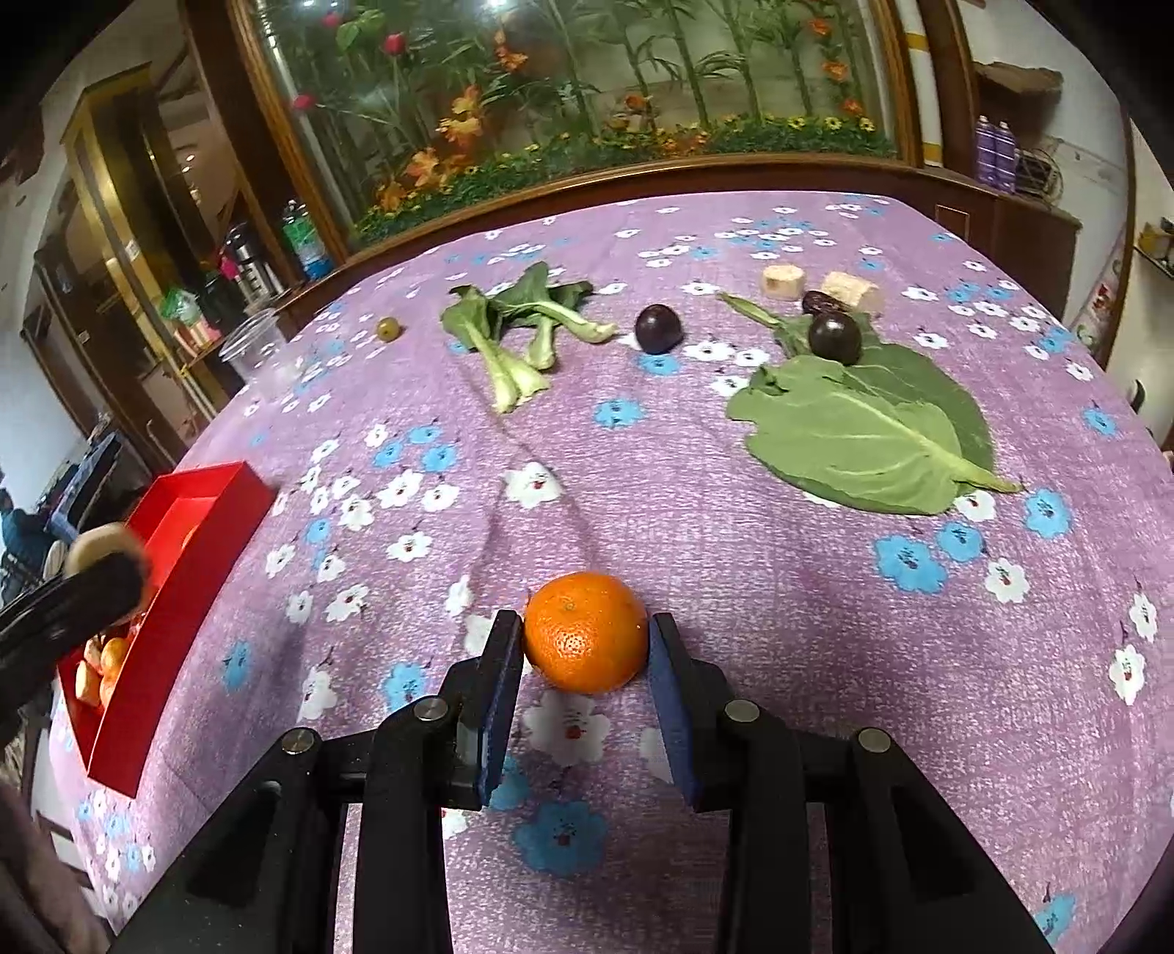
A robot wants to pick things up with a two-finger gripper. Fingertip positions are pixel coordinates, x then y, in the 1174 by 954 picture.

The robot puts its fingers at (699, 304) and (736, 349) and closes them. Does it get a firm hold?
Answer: No

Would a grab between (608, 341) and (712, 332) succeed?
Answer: Yes

